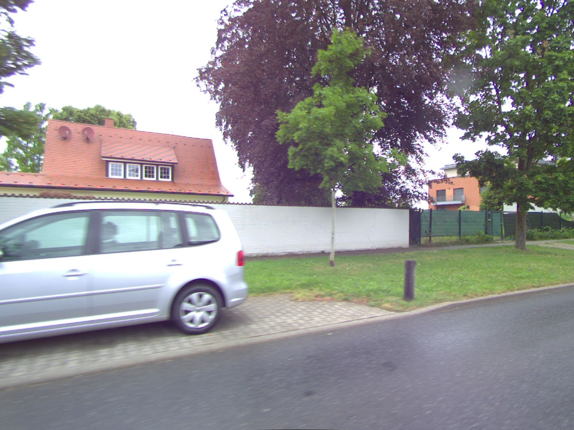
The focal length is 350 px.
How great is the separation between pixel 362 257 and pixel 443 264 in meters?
2.60

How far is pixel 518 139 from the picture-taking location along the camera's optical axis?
14168mm

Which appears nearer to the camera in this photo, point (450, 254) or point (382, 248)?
point (450, 254)

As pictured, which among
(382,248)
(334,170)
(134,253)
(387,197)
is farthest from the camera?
(387,197)

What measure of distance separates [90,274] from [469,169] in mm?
16646

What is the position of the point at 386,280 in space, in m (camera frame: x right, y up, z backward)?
(2.17, -1.37, -7.57)

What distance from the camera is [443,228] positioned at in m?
19.4

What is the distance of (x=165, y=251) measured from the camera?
443 centimetres

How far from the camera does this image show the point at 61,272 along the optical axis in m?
3.94

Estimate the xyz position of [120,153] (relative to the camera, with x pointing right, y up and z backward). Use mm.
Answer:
(-12459, 4466, -27035)

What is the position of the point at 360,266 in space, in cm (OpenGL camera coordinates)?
(210, -140, -1000)

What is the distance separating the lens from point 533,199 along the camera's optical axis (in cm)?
1554

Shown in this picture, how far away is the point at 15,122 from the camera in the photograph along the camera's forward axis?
6.58m

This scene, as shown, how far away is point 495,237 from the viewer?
21.1m

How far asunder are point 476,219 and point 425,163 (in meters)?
6.10

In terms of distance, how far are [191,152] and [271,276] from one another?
25.2m

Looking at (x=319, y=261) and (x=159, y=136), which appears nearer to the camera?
(x=319, y=261)

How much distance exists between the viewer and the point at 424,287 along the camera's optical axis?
6946mm

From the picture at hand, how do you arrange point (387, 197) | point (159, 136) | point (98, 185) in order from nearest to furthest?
point (387, 197) < point (98, 185) < point (159, 136)

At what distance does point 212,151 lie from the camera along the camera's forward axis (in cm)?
3226

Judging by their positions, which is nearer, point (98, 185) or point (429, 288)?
point (429, 288)

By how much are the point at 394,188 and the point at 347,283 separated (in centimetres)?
926

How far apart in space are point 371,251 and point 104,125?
80.5 ft
